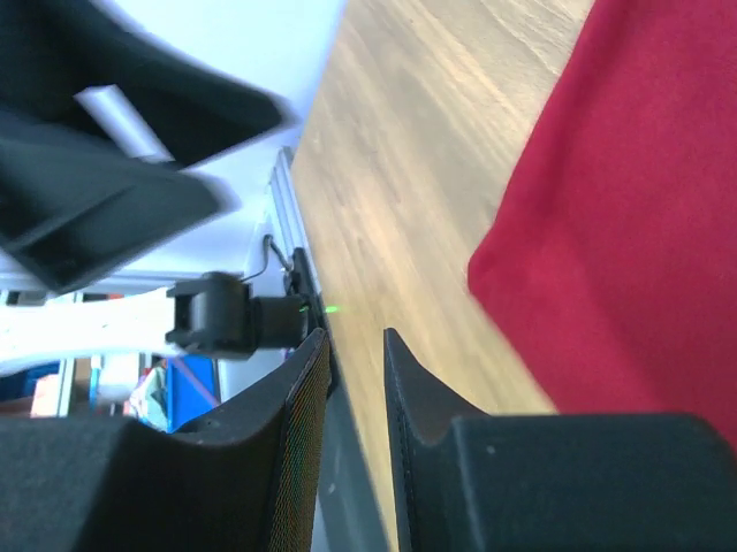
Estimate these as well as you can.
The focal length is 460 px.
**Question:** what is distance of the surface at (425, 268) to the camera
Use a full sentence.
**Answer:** The surface at (425, 268) lies at roughly 12.7 inches from the camera.

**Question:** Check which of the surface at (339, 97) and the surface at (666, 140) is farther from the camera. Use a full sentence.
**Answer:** From the camera's viewpoint, the farther of the surface at (339, 97) and the surface at (666, 140) is the surface at (339, 97).

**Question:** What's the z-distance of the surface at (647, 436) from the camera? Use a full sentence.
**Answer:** Along the camera's viewing axis, the surface at (647, 436) is 1.3 inches out.

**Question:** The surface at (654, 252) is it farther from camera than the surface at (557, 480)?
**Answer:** Yes

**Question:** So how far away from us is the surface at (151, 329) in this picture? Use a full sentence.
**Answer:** The range from the camera to the surface at (151, 329) is 16.7 inches.

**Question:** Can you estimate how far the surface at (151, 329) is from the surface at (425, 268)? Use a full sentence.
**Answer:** The distance from the surface at (425, 268) to the surface at (151, 329) is 10.6 inches.

